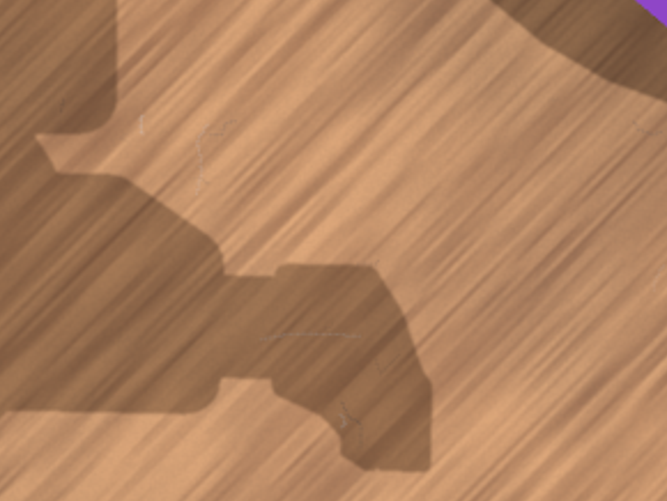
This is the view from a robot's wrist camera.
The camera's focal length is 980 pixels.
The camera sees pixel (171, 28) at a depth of 0.171 m.
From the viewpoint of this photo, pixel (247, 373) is 0.176 m away.
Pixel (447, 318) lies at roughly 0.182 m from the camera.
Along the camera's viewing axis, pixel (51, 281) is 0.170 m out.
